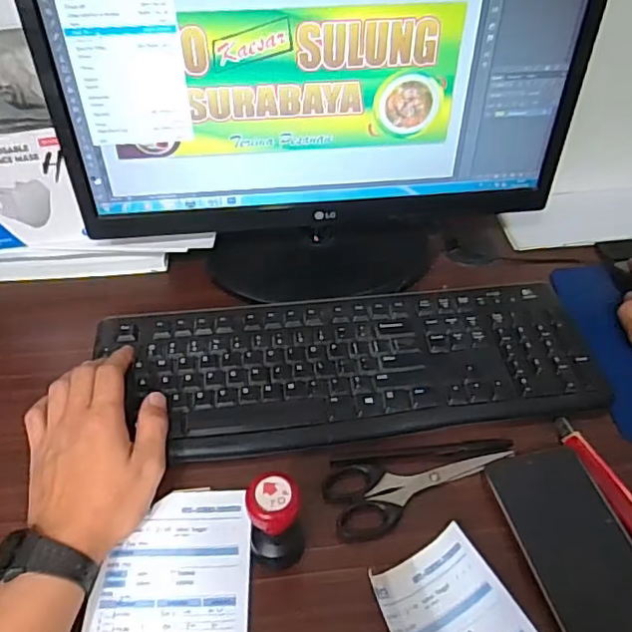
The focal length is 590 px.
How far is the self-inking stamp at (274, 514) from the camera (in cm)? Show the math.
Edge pixels: (270, 473), (281, 568)
Actual size parallel to the image plane ≈ 6.4 cm
Apparent size = sqrt((281 - 270)^2 + (568 - 473)^2) = 96 px
Distance from the camera = focal length * actual size / apparent size = 590 * 6.4 / 96 = 39.3 cm
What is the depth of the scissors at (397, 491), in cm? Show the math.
Edge pixels: (329, 475), (506, 457)
Actual size parallel to the image plane ≈ 13.6 cm
Apparent size = sqrt((506 - 329)^2 + (475 - 457)^2) = 178 px
Distance from the camera = focal length * actual size / apparent size = 590 * 13.6 / 178 = 45.1 cm
